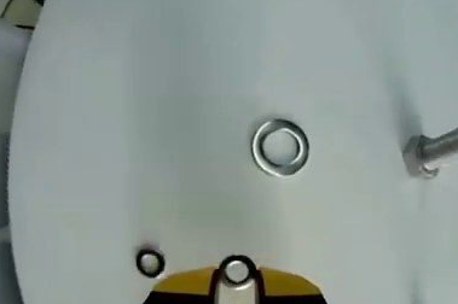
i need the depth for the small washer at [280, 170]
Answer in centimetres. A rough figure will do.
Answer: Approximately 14 cm.
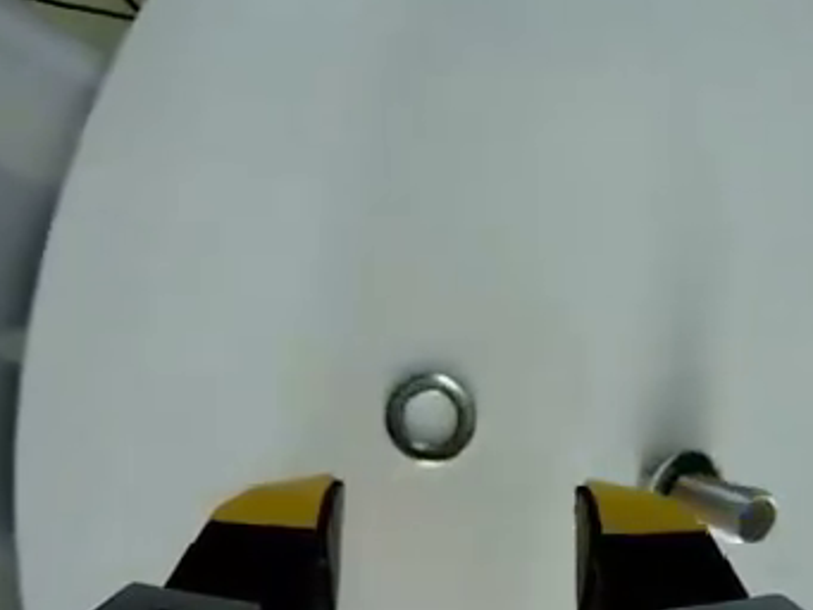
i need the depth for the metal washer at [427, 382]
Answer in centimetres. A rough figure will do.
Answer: Approximately 19 cm.
